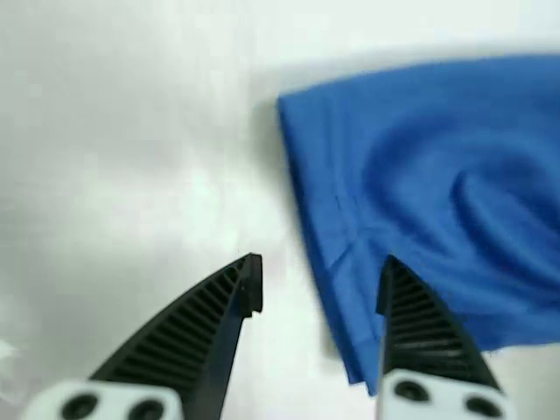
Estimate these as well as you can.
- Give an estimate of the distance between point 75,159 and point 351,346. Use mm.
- Roughly 153 mm in a straight line.
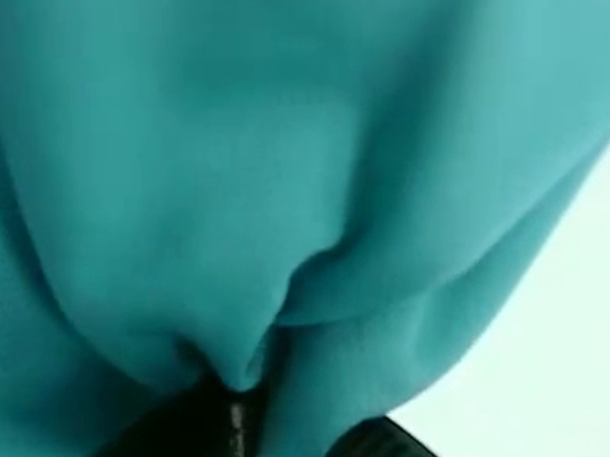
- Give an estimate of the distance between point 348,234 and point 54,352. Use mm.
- Roughly 55 mm in a straight line.
